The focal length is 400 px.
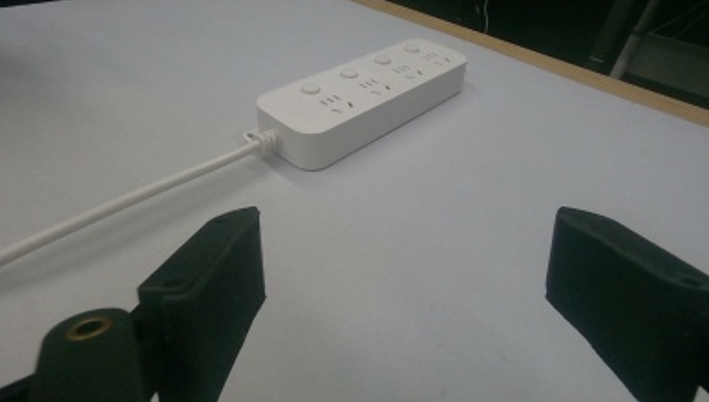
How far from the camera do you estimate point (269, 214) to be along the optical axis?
0.817 feet

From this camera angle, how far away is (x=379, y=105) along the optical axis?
0.296 meters

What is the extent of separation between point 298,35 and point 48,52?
0.828ft

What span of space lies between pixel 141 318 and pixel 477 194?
9.62 inches

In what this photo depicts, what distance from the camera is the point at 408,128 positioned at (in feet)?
1.095

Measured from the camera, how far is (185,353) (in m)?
0.065

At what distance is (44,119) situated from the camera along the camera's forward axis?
1.017ft

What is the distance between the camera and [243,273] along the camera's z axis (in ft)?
0.276

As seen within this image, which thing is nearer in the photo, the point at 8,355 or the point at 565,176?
the point at 8,355

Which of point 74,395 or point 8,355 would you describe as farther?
point 8,355

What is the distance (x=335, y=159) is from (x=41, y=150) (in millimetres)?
206

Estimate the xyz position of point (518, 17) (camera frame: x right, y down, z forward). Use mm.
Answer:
(765, -860, 1841)

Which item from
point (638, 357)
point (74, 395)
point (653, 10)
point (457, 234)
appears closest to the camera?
point (74, 395)

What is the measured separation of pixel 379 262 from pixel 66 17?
1.597 feet

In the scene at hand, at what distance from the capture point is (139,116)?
32.2 centimetres

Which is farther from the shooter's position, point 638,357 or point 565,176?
point 565,176

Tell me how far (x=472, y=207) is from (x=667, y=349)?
0.202m

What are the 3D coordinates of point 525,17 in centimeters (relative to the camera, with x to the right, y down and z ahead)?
(78.8, -84.8, 181.5)

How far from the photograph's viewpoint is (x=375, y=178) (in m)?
0.282

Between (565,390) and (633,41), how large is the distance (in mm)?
1743

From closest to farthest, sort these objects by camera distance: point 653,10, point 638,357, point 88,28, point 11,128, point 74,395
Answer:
point 74,395 < point 638,357 < point 11,128 < point 88,28 < point 653,10

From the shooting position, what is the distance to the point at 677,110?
416 mm

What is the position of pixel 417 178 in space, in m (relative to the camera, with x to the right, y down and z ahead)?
(0.045, -0.016, 0.285)
